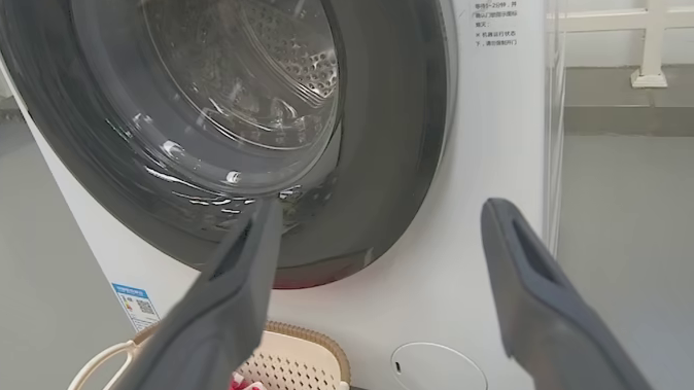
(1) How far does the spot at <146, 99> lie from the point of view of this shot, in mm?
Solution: I'd say 523 mm.
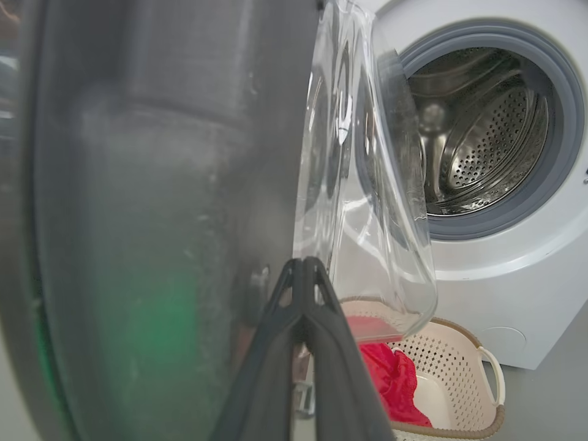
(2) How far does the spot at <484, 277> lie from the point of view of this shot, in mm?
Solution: I'd say 505 mm.
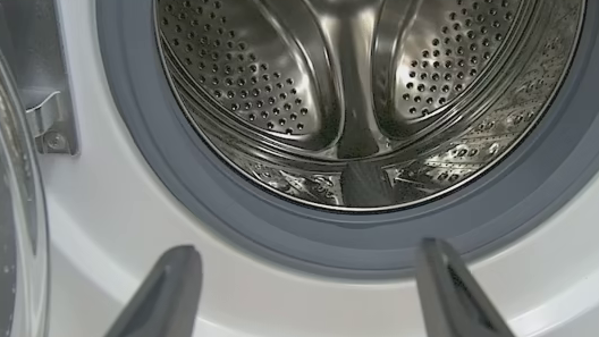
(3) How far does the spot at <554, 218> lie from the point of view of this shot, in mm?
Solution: I'd say 367 mm.
